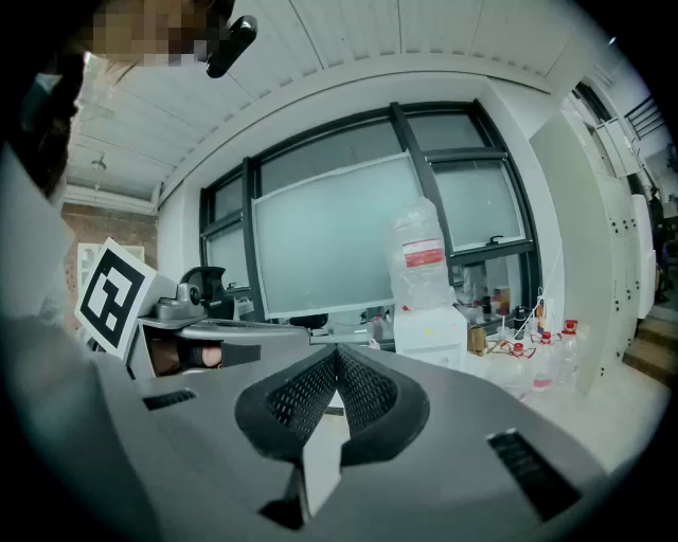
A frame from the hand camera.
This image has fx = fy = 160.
From the camera's point of view, is the spot at pixel (x=482, y=230) more than 50 cm away? Reply YES or NO. YES
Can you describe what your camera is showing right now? A wide fisheye view past a dark gripper shows a room with large dark-framed windows, a white ceiling and plastic bottles standing on the right.
What is the distance between the camera and the point located at (x=429, y=333)? I'd say 56.1 cm.
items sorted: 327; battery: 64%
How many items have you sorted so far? I have sorted 327 items so far.
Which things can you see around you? I can see a gripper, a black-and-white marker, dark-framed windows, a large clear plastic-wrapped bundle with a red label, and clear bottles with red caps.
What's the distance between the spot at pixel (x=358, y=319) and the point located at (x=429, y=333)? It's about 90.4 cm.
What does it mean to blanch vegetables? Boil briefly, then cool in ice water
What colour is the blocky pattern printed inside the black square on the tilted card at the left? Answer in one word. White
